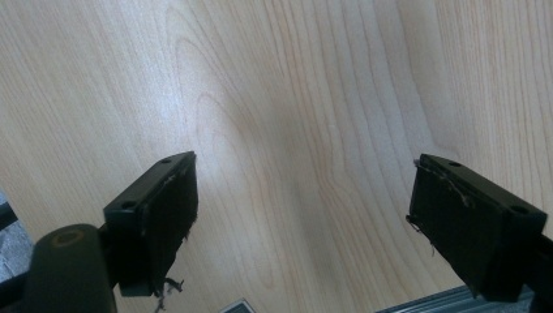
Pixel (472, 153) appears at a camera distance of 6.5 in.
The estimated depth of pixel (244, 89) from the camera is 5.9 in.
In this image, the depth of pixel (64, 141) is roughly 6.0 in.
